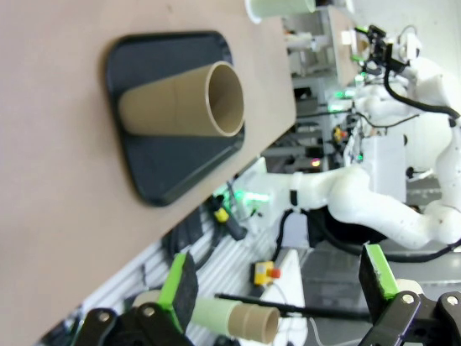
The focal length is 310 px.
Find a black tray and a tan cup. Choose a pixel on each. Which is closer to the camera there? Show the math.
Black tray: pixel (170, 166), depth: about 48.5 cm
Tan cup: pixel (181, 108), depth: about 32.9 cm
Depths: 32.9 < 48.5
Closer to the camera: tan cup
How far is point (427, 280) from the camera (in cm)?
305.8
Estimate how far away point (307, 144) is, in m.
2.742
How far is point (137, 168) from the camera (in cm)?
42.2
